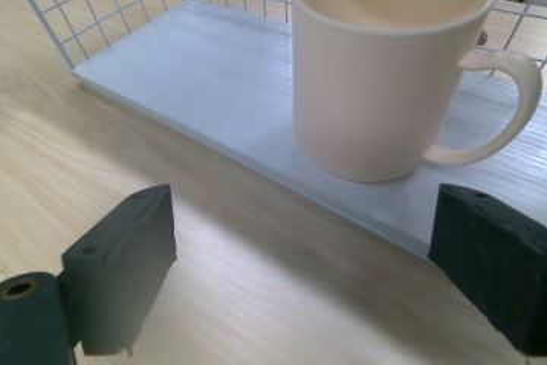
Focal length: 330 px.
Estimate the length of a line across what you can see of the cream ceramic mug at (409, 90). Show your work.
True size ≈ 10.1 cm
Opposite edges: (294, 90), (540, 90)
Size in pixels = 540 - 294 = 246 px
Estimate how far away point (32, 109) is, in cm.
29.0
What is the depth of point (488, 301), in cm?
8.0
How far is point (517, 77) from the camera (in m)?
0.119
